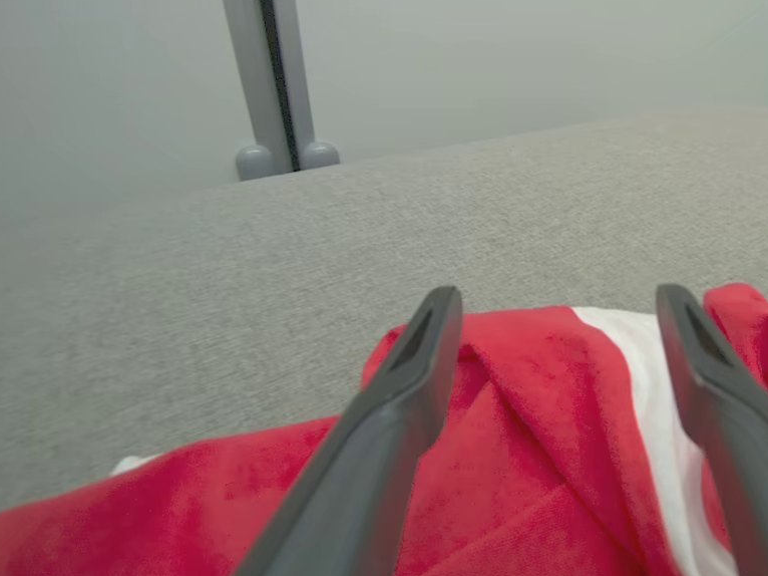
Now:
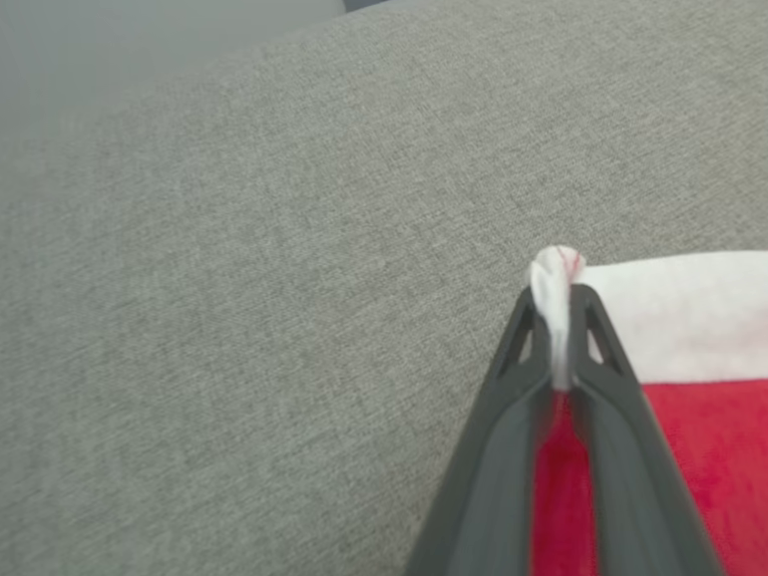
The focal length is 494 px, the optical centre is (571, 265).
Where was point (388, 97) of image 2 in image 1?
[213, 249]
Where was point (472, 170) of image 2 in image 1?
[263, 303]
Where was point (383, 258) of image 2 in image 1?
[160, 369]
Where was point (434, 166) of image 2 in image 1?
[232, 300]
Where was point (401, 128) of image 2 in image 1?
[215, 272]
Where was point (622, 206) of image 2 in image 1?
[380, 331]
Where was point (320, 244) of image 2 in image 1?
[109, 357]
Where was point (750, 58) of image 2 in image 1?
[520, 229]
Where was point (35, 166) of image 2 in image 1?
out of view
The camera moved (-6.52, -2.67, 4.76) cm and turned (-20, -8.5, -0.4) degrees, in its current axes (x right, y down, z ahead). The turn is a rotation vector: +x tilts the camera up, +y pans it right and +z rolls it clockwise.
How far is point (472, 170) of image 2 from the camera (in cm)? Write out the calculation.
In image 1: (263, 303)
Lens distortion: small
With the camera's turn undone = (263, 303) rotated by (20, 8.5, 0.4) degrees = (349, 129)
Parallax in x = 349 - 472 = -123 px
Pixels from centre = 349 - 571 = -222 px
Depth = (focal length · move right - pixels from centre · move ahead) / parallax = (494 · (-6.52) - (-222) · 4.76) / (-123) = (-3220.88 - (-1056.72)) / (-123) = -2164.16 / (-123) = 17.6 cm
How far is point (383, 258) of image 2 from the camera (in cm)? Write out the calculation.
In image 1: (160, 369)
Lens distortion: too large to triangulate
Depth by eye ≈ 15.0 cm
